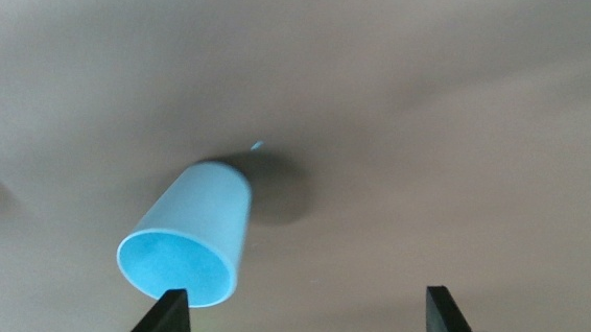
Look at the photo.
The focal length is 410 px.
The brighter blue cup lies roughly 6 inches from the fingertips.
